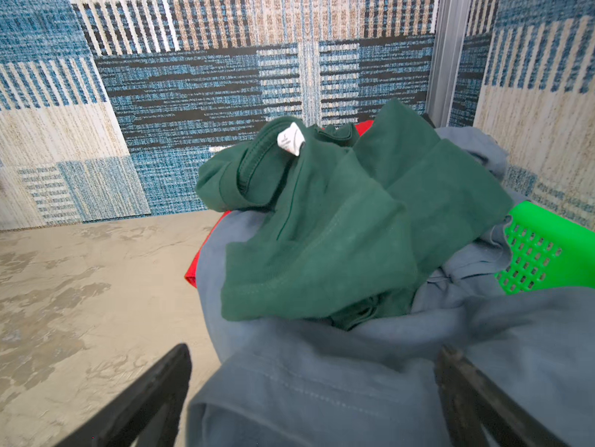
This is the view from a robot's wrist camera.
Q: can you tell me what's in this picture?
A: a pile of crumpled clothes in green, grey-blue and a bit of red sits on a beige surface beside a green basket, with patterned blue and cream panels behind and two dark gripper fingers in front.
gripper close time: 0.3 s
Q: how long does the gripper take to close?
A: 0.3 s
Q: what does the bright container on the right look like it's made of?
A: plastic
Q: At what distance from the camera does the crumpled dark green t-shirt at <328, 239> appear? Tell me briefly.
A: Close to 12.0 centimeters.
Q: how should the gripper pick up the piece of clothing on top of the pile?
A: pinch a raised fold of the fabric and lift slowly so the layers underneath don't come along.
